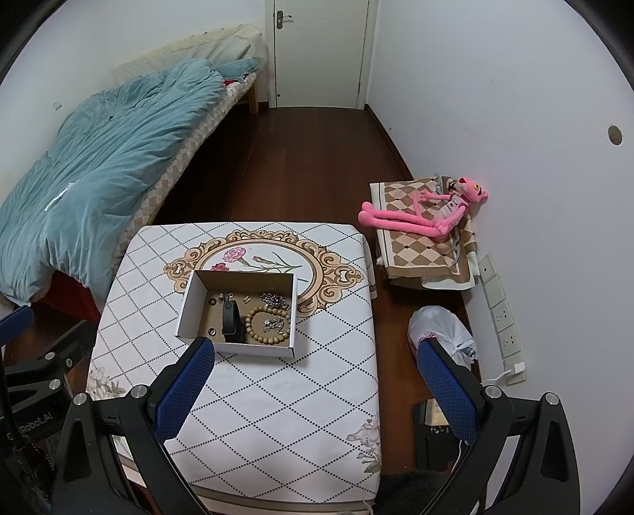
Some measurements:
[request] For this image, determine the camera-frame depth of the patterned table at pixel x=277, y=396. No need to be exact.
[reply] about 34 centimetres
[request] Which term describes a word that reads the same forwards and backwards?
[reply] Palindrome
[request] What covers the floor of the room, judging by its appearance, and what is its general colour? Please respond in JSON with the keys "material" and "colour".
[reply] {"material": "wood or wood-look flooring", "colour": "dark reddish brown"}
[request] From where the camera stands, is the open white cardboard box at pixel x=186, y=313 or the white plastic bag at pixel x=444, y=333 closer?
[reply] the open white cardboard box
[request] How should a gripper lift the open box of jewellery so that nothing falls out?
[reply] Keep it level and move slowly.
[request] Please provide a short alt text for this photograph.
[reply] Robot grippers facing a table in a bedroom
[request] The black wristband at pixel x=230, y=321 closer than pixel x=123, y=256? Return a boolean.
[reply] true
